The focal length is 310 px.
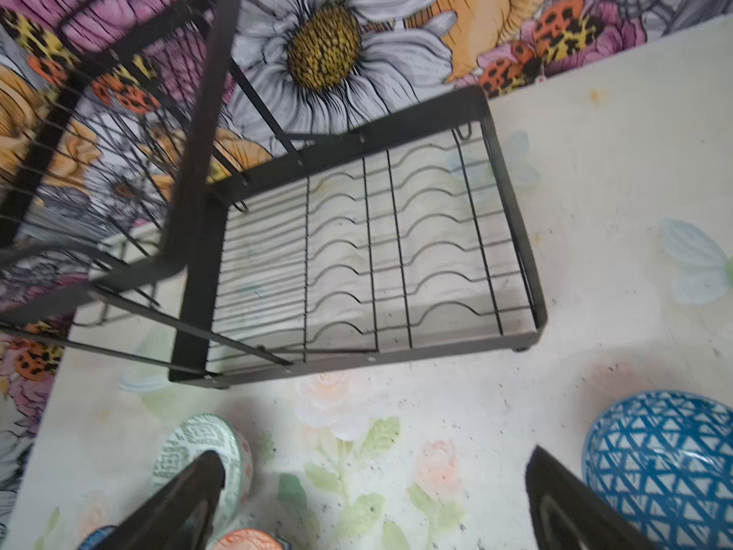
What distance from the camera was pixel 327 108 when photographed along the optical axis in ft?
1.530

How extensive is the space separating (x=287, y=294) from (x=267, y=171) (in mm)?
183

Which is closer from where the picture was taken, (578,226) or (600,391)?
(600,391)

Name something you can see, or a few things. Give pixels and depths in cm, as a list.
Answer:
- blue triangle bowl (697, 471): 21.6 cm

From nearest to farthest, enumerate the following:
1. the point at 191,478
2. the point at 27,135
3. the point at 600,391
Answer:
the point at 191,478
the point at 600,391
the point at 27,135

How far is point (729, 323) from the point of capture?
0.254 meters

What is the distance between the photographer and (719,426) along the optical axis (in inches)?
7.95

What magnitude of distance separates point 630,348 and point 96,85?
0.681 metres

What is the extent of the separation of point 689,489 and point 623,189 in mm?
262

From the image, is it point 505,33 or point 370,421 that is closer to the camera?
point 370,421

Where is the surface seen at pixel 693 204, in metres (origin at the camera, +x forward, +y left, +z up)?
(0.299, -0.321, 0.065)

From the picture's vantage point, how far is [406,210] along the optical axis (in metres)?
0.387

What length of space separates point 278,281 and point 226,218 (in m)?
0.164

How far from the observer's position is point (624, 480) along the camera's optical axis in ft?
0.753

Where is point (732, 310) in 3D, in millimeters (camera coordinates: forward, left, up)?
(256, -314, -29)

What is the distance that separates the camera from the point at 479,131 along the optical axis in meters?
0.398

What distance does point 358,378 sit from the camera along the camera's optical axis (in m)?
0.349

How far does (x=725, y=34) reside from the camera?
1.174 ft
